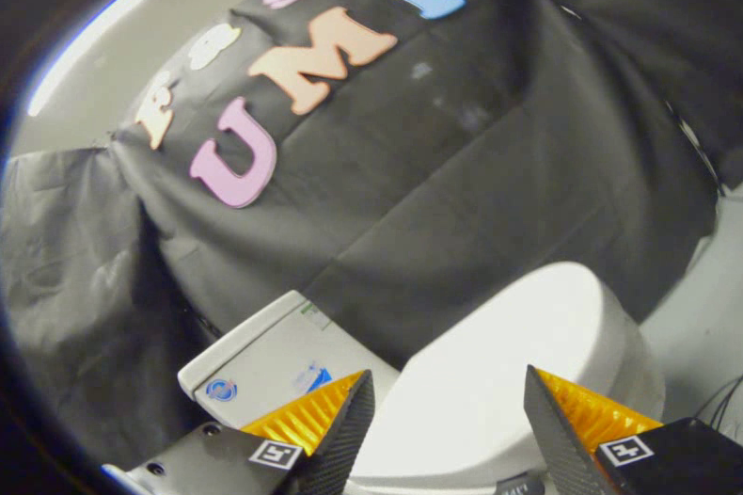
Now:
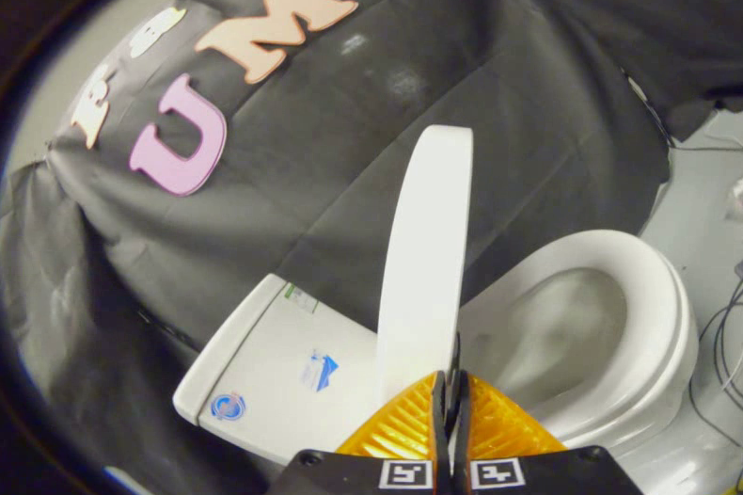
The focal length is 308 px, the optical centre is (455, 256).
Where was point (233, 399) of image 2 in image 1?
[228, 385]
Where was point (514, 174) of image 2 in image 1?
[542, 220]
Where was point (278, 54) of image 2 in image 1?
[322, 87]
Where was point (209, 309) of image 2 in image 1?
[242, 310]
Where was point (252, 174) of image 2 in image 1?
[297, 198]
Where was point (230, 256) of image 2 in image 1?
[270, 268]
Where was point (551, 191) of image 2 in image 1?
[579, 240]
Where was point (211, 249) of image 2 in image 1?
[252, 259]
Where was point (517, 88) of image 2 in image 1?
[554, 131]
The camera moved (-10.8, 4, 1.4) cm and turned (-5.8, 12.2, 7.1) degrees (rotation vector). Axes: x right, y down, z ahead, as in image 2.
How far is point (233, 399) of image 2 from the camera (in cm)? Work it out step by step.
In image 1: (228, 385)
Lens distortion: too large to triangulate
Estimated depth ≈ 26.3 cm
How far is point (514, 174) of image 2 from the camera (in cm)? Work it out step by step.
In image 1: (542, 220)
Lens distortion: too large to triangulate
Estimated depth ≈ 71.0 cm
